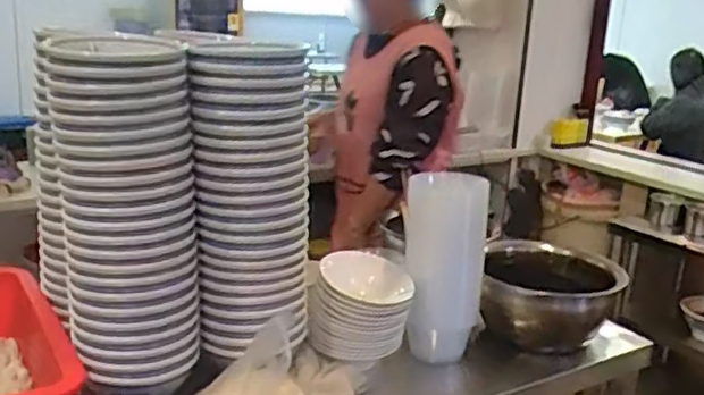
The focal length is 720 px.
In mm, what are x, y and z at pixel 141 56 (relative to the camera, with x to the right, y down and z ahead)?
(-262, -176, 902)

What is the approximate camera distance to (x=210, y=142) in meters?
1.093

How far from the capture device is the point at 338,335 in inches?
50.48

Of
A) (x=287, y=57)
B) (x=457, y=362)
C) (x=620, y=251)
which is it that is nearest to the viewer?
(x=287, y=57)

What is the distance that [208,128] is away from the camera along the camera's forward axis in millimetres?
1079

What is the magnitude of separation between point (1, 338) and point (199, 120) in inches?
20.56

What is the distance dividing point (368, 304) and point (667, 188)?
1.741 meters

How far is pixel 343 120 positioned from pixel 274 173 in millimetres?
973

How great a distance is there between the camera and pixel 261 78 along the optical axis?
1.053 m

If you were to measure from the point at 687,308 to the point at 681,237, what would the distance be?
0.755 ft

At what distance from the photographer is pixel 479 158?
2891 millimetres

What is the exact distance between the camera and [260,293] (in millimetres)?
1184

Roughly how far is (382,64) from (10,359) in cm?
143.4

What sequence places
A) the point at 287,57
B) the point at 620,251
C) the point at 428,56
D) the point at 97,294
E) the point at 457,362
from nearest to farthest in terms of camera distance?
the point at 97,294, the point at 287,57, the point at 457,362, the point at 428,56, the point at 620,251

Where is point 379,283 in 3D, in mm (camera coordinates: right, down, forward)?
(51, 159, 1339)

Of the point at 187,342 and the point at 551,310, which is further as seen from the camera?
the point at 551,310

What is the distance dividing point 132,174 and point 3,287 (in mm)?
427

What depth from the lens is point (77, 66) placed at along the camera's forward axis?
91.1 cm

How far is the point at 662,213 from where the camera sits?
8.164ft

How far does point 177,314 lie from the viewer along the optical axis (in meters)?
1.087

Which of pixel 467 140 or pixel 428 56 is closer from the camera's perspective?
pixel 428 56

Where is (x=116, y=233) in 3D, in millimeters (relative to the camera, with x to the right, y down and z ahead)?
(-323, 49, 994)

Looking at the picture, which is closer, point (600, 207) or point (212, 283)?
point (212, 283)
